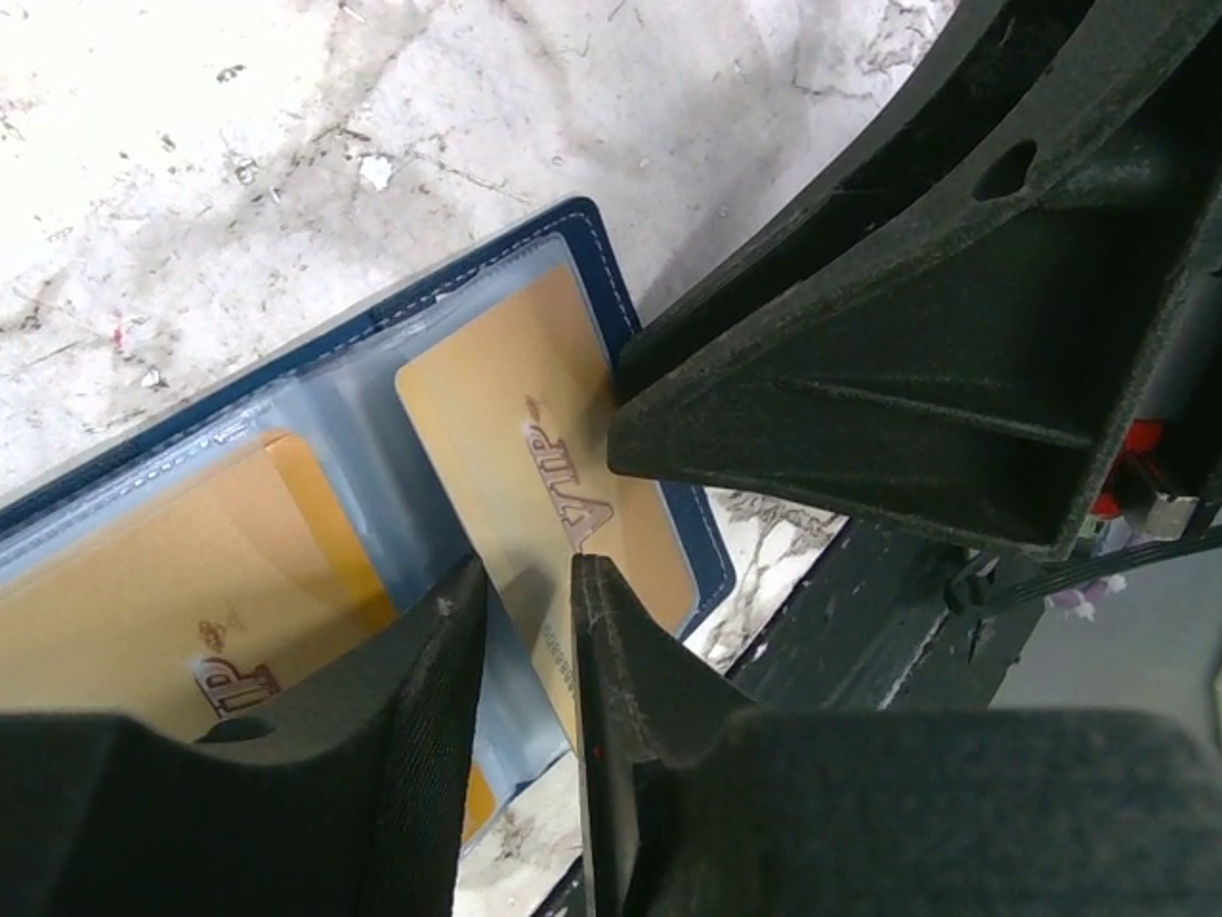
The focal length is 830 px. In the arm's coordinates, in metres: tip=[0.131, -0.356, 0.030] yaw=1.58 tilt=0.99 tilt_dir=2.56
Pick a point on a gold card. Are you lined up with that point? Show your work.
Gold card: at (508, 390)
Going straight down, the gripper lands at: (466, 554)
Offset right in the image: about 0.007 m
Offset up in the image: about 0.032 m
Image right, in the arm's axes = (cos(yaw), sin(yaw)) = (cos(1.58), sin(1.58)) = (-0.009, 1.000)
Image up, in the arm's axes = (-sin(yaw), cos(yaw)) = (-1.000, -0.009)
Move = offset right * image right + offset up * image up = 0.007 * (-0.009, 1.000) + 0.032 * (-1.000, -0.009) = (-0.032, 0.007) m
Target = tip + move = (0.131, -0.356) + (-0.032, 0.007) = (0.099, -0.349) m
Length of the move = sqrt((-0.032)^2 + 0.007^2) = 0.033 m
Lined up (within 0.02 m)? 0.033 >= 0.02, so no
